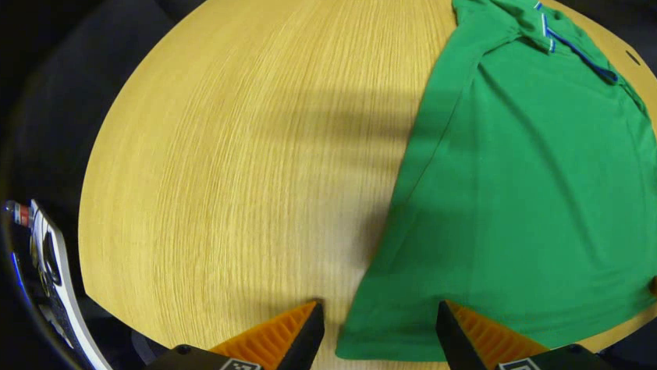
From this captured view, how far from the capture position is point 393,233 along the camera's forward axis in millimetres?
155

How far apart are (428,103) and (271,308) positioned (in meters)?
0.211

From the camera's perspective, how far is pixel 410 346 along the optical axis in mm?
130

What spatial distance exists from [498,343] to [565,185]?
15.1 centimetres

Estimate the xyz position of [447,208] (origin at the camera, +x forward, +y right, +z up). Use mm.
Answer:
(150, 78, -17)

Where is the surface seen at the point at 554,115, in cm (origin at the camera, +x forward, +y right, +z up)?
(14.6, 19.2, 8.1)

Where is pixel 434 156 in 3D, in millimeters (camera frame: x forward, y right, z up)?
(161, 72, 24)

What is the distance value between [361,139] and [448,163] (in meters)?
0.064

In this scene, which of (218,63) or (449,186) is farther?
(218,63)

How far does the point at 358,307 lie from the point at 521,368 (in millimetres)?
115

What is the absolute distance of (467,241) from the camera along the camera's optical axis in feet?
0.464

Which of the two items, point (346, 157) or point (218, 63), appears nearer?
point (346, 157)

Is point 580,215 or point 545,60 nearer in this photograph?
point 580,215

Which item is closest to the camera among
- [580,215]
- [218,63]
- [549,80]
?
[580,215]

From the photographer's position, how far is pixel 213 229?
0.603 ft

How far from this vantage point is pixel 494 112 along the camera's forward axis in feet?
0.518

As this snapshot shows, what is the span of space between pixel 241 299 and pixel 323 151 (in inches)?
5.54

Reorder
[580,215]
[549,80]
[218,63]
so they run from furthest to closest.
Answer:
[218,63] > [549,80] > [580,215]

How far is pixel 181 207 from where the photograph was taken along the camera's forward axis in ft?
0.646

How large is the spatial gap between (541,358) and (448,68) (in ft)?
0.766

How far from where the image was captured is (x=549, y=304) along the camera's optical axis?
0.359 ft

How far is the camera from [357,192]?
0.545ft

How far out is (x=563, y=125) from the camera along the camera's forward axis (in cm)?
14.2
